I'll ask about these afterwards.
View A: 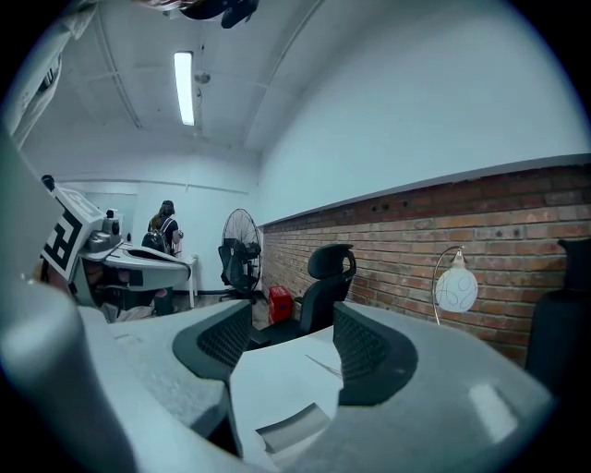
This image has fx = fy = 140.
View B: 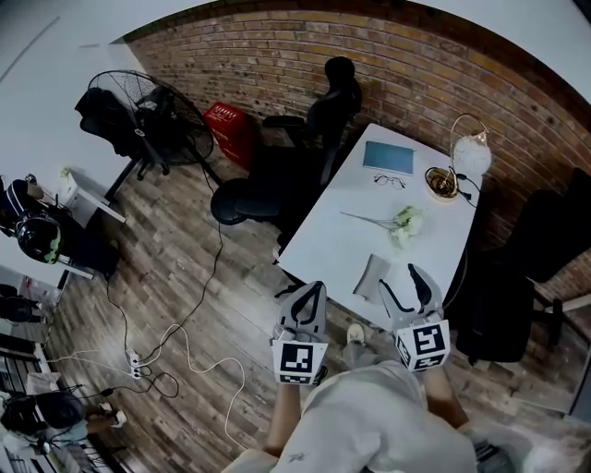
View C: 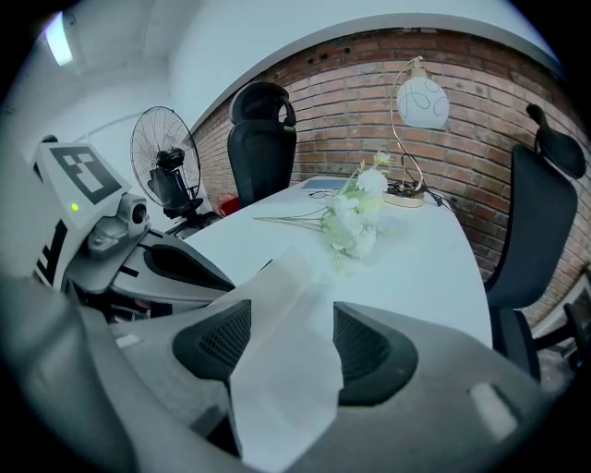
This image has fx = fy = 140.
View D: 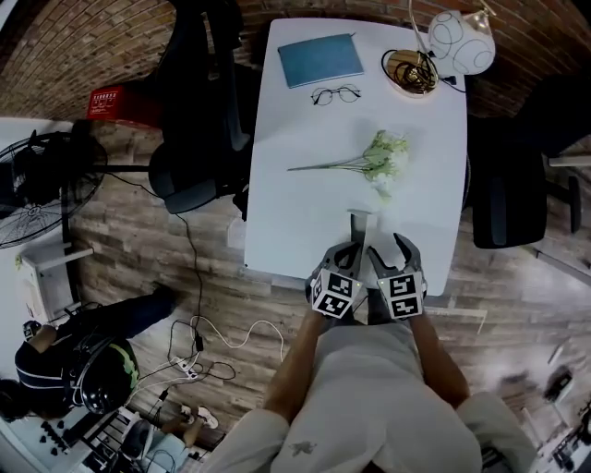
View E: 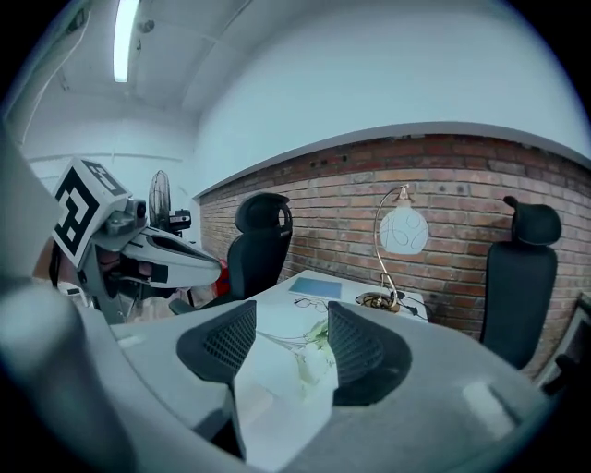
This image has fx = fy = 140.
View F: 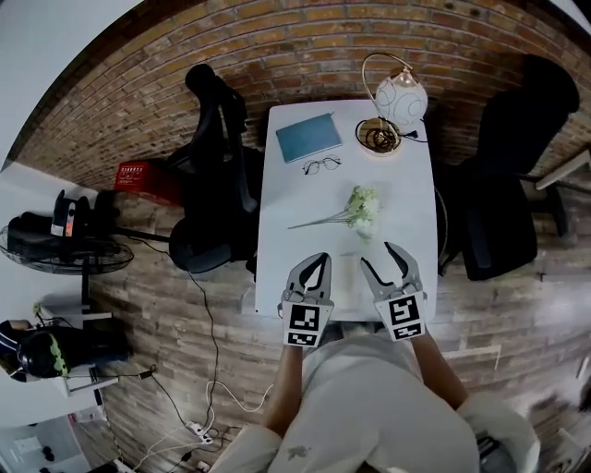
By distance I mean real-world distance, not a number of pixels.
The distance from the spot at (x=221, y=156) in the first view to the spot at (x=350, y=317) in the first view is 10.8 ft.
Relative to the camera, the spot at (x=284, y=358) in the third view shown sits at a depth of 0.4 ft.
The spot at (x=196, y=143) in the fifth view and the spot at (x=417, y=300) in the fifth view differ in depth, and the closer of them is the spot at (x=417, y=300) in the fifth view.
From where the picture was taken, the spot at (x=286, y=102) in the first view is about 5.2 ft away.
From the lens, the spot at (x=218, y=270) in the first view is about 8.1 ft away.
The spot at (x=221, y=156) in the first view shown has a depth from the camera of 8.2 ft.
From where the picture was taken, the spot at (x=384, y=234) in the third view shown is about 0.8 ft away.
